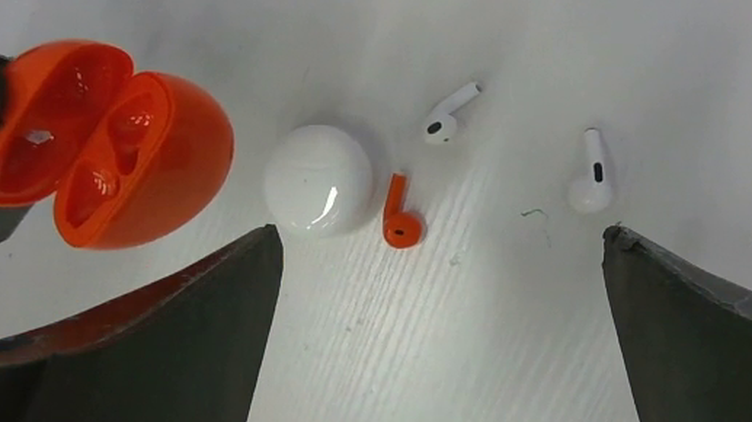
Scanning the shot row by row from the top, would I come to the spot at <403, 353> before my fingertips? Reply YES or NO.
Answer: NO
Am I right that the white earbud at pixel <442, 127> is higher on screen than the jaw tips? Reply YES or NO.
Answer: YES
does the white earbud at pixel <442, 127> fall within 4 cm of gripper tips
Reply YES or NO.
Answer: NO
